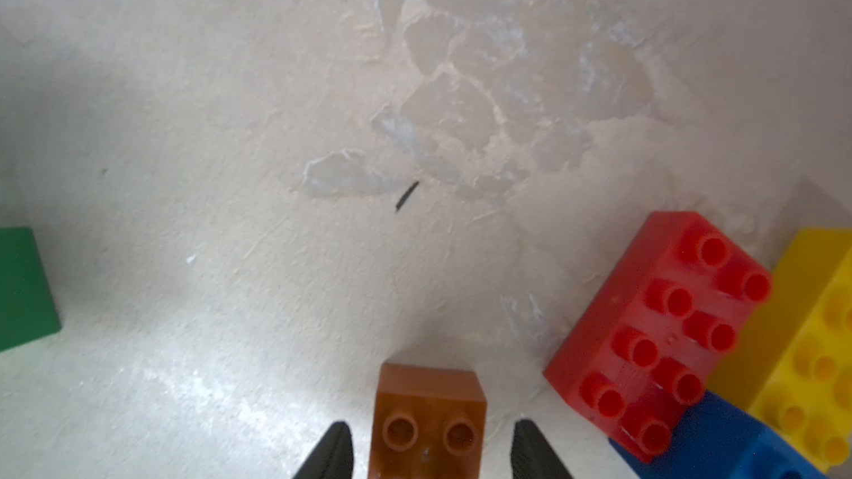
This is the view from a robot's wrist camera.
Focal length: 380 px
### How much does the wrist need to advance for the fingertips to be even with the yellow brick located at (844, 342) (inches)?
1.0 in

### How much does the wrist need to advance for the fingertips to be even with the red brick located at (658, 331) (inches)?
1.0 in

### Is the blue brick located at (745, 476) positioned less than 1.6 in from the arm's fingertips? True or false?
false

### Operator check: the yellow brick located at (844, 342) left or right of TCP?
right

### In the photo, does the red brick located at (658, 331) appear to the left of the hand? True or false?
false

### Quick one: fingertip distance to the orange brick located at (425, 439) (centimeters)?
0.9 cm

